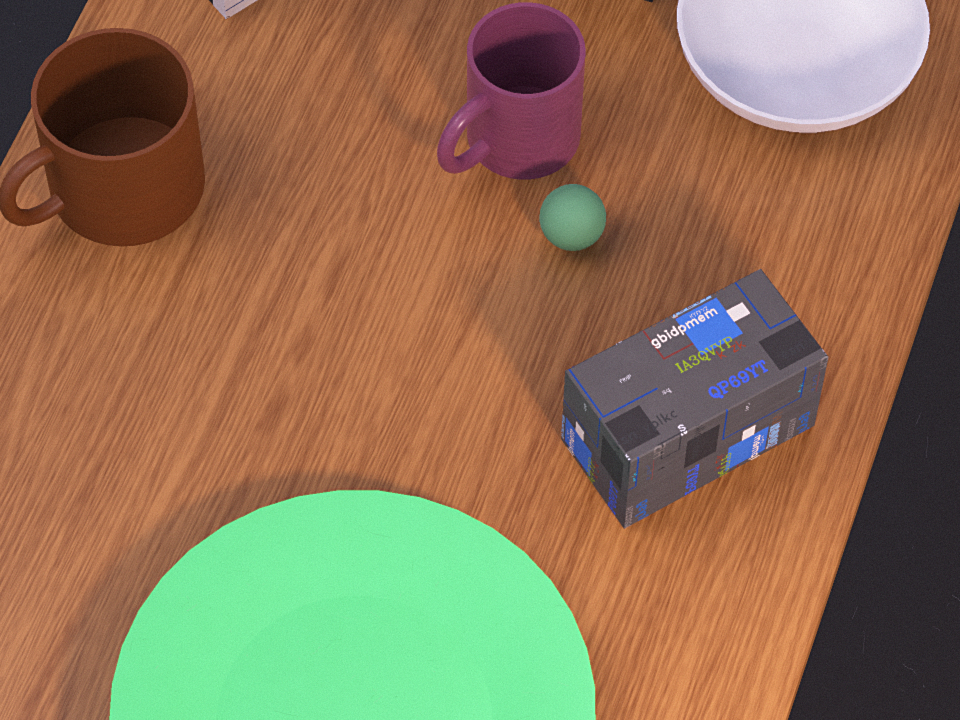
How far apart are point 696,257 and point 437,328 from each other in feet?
0.515

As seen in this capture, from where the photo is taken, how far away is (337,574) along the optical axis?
1.652 m

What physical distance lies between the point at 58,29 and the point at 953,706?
1.069 meters

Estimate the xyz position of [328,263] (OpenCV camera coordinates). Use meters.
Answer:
(-0.087, -0.056, 1.762)

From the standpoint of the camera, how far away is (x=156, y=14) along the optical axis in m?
1.851

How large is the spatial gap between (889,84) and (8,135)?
126.4cm

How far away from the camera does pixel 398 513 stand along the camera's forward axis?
1656 millimetres

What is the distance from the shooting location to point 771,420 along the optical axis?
166.8 cm

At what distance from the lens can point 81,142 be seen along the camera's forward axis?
179.9 cm

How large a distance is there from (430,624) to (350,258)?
0.788ft

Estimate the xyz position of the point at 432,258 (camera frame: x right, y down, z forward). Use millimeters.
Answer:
(-27, -59, 1764)

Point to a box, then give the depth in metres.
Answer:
(692, 397), 1.628 metres

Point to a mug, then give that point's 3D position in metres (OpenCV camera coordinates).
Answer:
(113, 117), at (-0.217, -0.143, 1.806)

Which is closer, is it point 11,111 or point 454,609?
point 454,609

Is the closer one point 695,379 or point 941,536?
point 695,379

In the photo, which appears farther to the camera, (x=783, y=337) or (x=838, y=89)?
(x=838, y=89)

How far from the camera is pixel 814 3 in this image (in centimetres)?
185.2

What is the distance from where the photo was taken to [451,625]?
1.640 meters

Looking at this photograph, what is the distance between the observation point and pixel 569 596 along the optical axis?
165.4 centimetres
